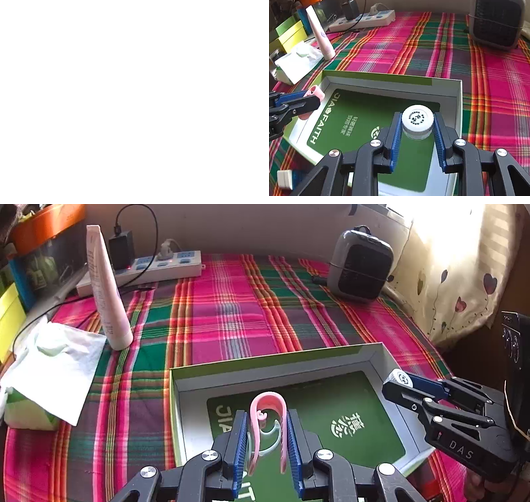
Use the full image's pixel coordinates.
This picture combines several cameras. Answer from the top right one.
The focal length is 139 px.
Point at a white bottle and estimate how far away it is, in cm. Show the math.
Position in the image: (417, 120)
Endpoints: (418, 104), (418, 139)
Size in the image = 139 - 104 = 35 px
Physical size: about 3.0 cm
Depth = focal length * physical size / size in the image = 139 * 3.0 / 35 = 11.9 cm
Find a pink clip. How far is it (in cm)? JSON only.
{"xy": [315, 91], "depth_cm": 13.9}
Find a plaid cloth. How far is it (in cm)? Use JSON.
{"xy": [518, 87], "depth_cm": 18.8}
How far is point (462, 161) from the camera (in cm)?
6.5
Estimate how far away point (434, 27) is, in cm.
34.4
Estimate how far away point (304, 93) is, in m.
0.14
